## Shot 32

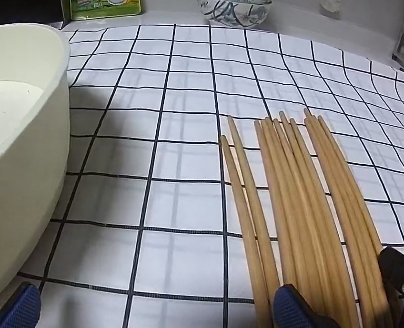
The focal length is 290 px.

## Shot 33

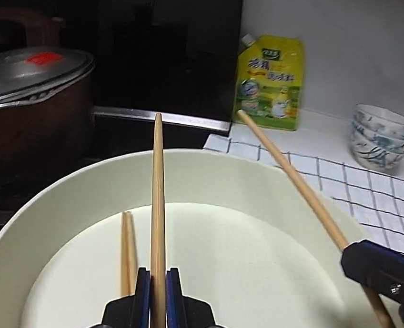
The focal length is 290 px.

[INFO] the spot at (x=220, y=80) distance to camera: 49 cm.
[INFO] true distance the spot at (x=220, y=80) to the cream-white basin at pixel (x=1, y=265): 43 cm.
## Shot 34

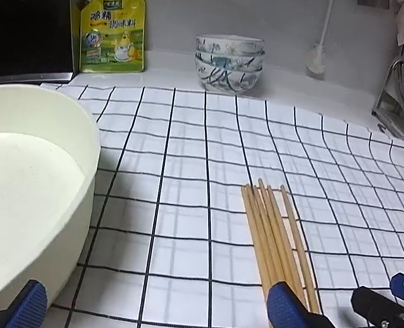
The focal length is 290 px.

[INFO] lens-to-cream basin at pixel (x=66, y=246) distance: 14 cm.
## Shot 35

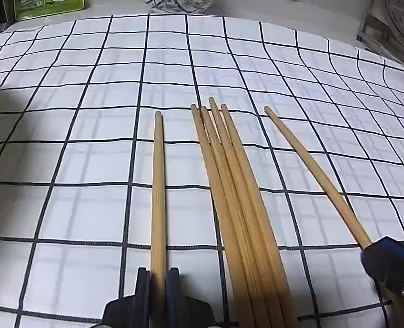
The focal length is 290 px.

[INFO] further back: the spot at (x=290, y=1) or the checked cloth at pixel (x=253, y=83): The spot at (x=290, y=1).
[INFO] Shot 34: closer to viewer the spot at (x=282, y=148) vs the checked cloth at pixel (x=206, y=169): The checked cloth at pixel (x=206, y=169).
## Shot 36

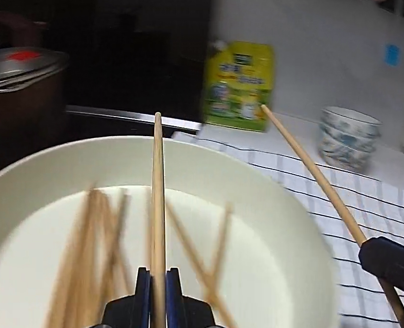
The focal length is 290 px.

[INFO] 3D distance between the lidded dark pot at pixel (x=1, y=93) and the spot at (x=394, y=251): 33 cm.
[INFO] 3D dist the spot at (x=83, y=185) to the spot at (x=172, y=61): 31 cm.
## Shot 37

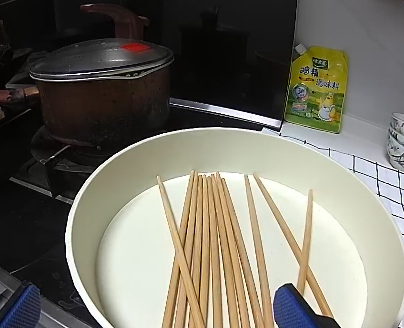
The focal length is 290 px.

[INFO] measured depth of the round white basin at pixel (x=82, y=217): 22 cm.
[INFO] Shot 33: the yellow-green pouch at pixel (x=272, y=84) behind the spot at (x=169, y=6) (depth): 10 cm.
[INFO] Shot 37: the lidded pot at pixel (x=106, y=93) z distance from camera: 30 cm.
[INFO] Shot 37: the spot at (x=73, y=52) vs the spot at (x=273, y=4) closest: The spot at (x=73, y=52).
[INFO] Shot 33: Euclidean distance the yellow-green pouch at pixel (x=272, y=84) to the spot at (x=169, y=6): 23 cm.
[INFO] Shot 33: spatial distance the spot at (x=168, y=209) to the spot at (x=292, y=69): 38 cm.
